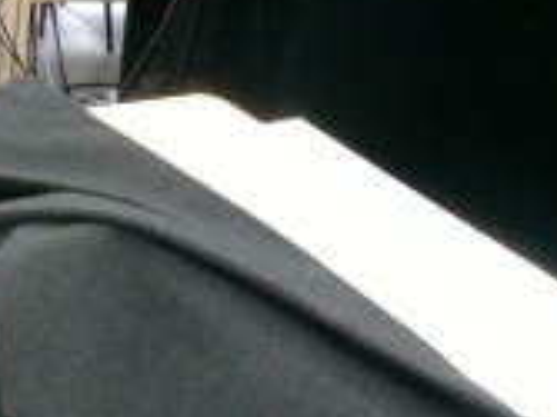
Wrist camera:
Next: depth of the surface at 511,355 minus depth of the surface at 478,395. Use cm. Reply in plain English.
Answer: It's 25.7 centimetres farther away.
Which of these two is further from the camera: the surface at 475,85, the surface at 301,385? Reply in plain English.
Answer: It's the surface at 475,85.
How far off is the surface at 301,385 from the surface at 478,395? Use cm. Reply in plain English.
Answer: That's roughly 4.2 centimetres.
